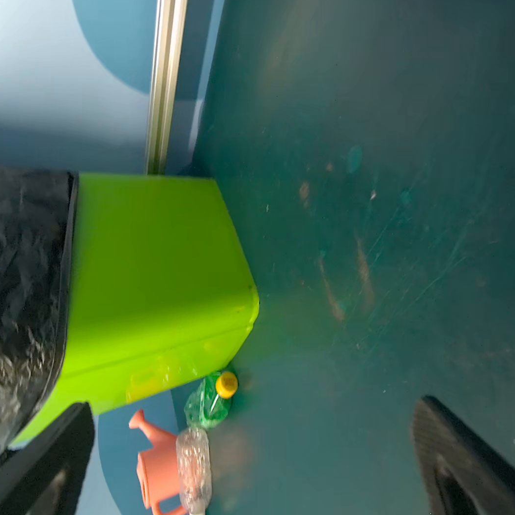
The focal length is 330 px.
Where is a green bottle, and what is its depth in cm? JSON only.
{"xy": [211, 398], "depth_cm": 51.0}
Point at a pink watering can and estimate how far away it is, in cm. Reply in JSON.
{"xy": [158, 478], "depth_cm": 68.0}
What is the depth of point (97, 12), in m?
0.41
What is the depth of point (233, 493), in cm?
54.0
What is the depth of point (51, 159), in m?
0.52
